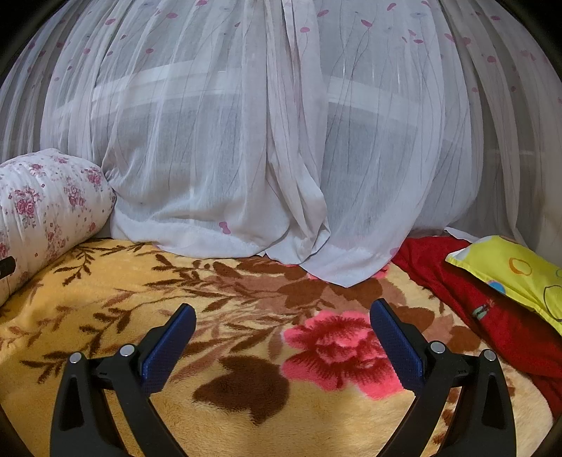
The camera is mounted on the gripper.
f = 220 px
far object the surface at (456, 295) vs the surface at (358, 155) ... The surface at (358, 155).
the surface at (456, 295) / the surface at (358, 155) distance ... 38.8 cm.
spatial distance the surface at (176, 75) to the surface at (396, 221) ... 63.5 cm.
